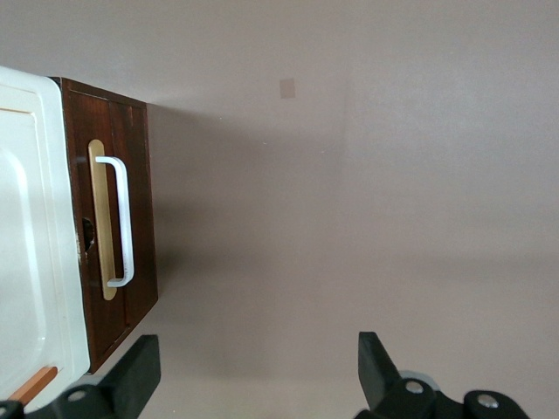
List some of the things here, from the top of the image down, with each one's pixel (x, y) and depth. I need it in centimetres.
- dark brown wooden cabinet: [119, 121]; 46.7 cm
- white plastic tray: [42, 320]; 33.2 cm
- orange wooden stick: [42, 378]; 32.5 cm

